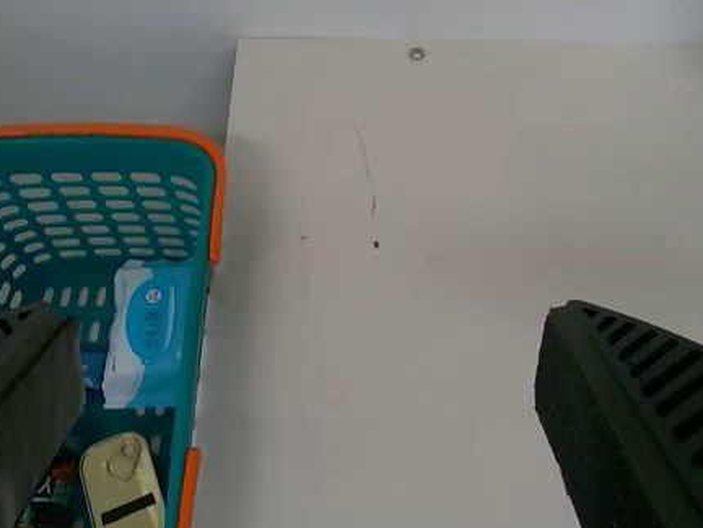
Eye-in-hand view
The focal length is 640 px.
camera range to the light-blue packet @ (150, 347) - 556mm
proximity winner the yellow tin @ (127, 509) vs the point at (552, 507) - The point at (552, 507)
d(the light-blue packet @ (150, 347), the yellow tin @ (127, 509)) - 133mm
